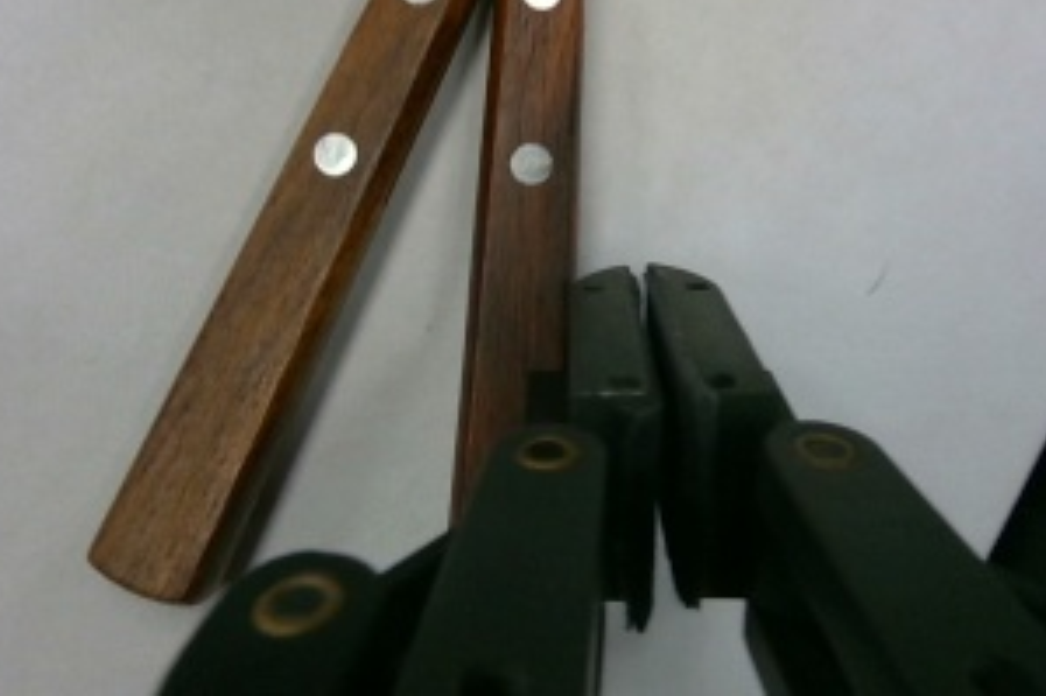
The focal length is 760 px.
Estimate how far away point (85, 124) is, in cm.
11.1
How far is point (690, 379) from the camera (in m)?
0.075
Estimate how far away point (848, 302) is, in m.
0.117
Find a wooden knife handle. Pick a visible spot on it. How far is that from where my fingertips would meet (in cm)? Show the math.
Where the fingertips would meet: at (641, 327), depth: about 11.4 cm
Wooden knife handle: at (183, 505), depth: about 9.6 cm
Forward = object depth - fingertip depth = 9.6 - 11.4 = -1.8 cm
Right of the fingertips: about -6.0 cm
Down from the fingertips: about 2.2 cm
Total distance = sqrt(forward^2 + right^2 + down^2) = sqrt((-1.8)^2 + (-6.0)^2 + 2.2^2) = 6.6 cm
